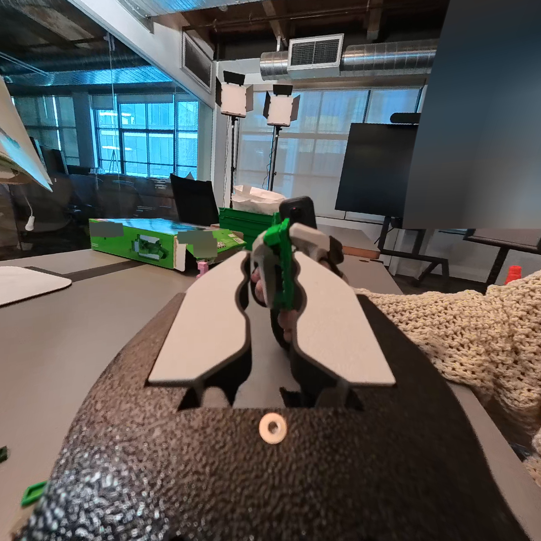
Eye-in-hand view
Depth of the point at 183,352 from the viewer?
It's 70 mm away.
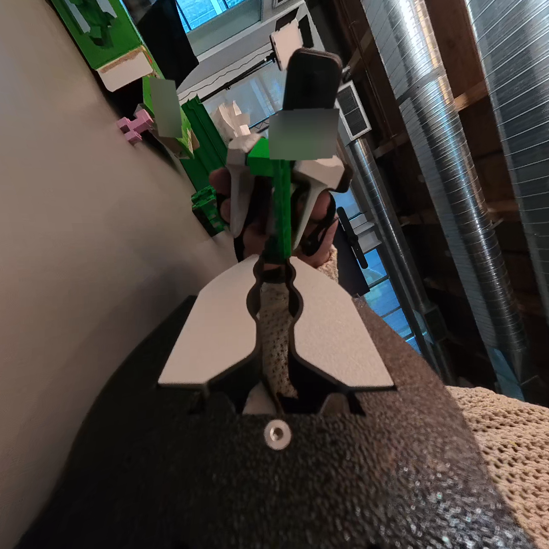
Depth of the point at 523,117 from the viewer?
It's 1600 mm away.
